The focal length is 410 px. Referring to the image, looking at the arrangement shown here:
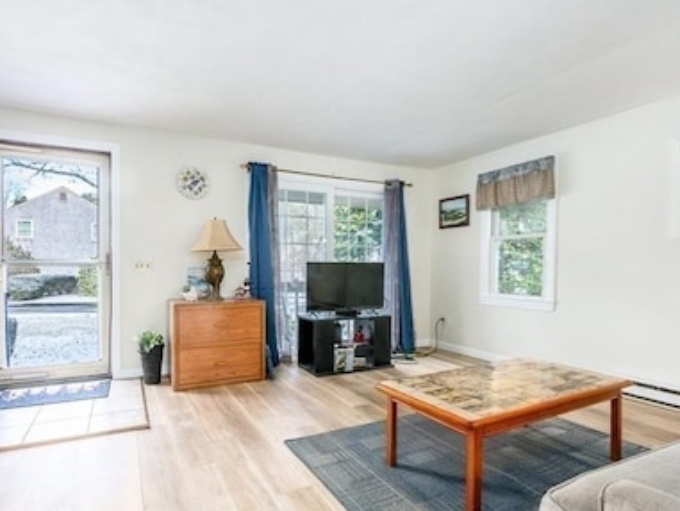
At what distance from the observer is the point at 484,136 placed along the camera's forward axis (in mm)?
4140

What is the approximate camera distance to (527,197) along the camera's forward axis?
13.6 feet

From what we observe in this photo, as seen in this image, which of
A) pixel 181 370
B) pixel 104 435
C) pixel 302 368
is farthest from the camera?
pixel 302 368

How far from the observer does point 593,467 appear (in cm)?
214

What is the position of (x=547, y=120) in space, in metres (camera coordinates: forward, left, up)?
(3.69, -1.78, 1.14)

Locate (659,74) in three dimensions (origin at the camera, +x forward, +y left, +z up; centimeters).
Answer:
(283, -207, 116)

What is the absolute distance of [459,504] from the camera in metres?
1.78

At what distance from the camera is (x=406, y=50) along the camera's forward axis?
2.51 meters

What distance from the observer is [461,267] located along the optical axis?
4986 mm

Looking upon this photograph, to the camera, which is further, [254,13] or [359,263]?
[359,263]

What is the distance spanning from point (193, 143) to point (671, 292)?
4253 millimetres

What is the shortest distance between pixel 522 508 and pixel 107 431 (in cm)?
238

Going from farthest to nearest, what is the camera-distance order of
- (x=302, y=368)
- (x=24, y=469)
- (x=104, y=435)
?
(x=302, y=368)
(x=104, y=435)
(x=24, y=469)

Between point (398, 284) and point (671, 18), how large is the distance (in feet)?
10.9

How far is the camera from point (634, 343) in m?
3.33

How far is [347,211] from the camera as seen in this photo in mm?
4943

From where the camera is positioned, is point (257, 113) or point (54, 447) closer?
point (54, 447)

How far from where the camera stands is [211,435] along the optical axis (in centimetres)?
250

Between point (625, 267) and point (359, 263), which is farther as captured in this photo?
point (359, 263)

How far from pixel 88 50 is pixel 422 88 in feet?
7.01

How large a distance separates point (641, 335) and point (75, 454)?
4.05m

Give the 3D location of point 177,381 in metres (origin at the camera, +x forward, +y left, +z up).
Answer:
(3.36, 1.37, -1.07)

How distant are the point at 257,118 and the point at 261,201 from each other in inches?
34.6
